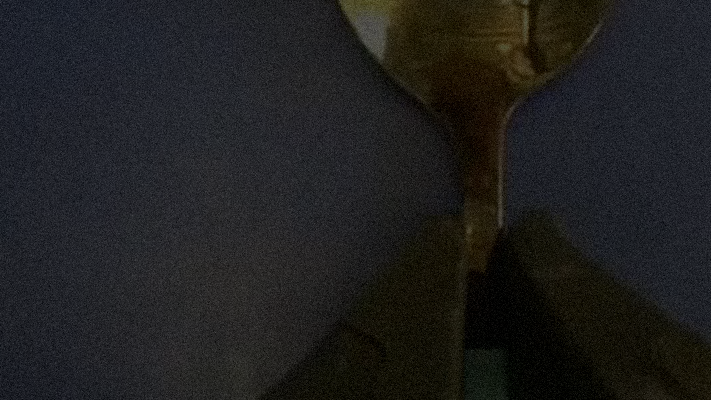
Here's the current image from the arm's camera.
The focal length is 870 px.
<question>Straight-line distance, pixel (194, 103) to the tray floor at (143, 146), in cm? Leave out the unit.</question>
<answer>0.8</answer>
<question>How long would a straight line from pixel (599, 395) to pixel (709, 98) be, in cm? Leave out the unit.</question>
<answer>6.2</answer>
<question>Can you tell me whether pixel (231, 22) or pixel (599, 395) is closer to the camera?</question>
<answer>pixel (599, 395)</answer>
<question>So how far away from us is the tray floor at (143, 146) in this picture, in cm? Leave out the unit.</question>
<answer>11.4</answer>
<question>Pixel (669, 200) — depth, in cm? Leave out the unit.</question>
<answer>11.0</answer>
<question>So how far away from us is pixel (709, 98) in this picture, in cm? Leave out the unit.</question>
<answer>11.2</answer>
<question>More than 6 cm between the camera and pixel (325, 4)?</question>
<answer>yes</answer>
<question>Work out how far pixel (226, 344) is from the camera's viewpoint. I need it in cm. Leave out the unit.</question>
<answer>11.0</answer>
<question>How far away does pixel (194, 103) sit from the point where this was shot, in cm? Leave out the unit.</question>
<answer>11.5</answer>
